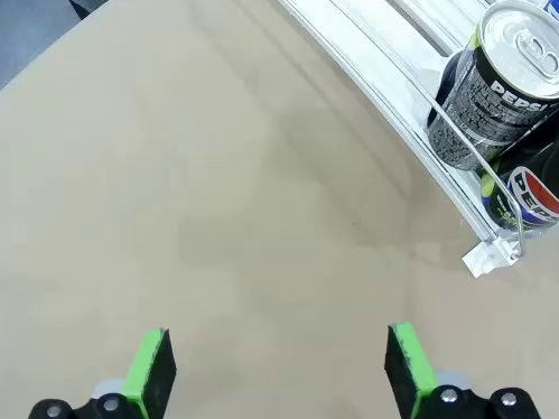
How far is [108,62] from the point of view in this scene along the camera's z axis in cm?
31.1

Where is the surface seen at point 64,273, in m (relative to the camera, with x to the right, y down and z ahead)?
(-0.168, 0.050, 0.281)

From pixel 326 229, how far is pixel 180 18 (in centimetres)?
21.4

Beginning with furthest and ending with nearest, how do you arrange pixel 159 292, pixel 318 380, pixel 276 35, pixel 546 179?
pixel 276 35, pixel 159 292, pixel 318 380, pixel 546 179

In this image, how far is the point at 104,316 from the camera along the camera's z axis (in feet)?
0.89

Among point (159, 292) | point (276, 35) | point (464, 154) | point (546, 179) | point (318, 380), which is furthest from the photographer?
point (276, 35)

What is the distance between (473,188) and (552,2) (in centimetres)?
13.1

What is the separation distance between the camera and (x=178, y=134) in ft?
0.95

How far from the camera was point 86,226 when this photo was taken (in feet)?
0.94

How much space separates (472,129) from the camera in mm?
193

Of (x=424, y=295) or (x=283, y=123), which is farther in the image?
(x=283, y=123)

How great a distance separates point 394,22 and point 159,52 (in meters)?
0.19

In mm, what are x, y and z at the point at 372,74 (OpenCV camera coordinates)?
(67, -97, 273)

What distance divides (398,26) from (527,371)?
0.892 ft

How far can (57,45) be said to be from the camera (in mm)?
324

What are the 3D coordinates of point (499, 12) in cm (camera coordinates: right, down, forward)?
(9.9, -8.9, 14.8)

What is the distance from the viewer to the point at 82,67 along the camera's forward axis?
314 millimetres

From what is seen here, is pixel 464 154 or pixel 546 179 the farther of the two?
pixel 464 154

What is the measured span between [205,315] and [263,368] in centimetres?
5.3

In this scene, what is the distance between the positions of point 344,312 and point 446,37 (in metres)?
0.22

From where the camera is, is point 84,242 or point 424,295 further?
point 84,242

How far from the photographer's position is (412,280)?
0.827 ft

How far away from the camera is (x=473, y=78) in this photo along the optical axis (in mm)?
162
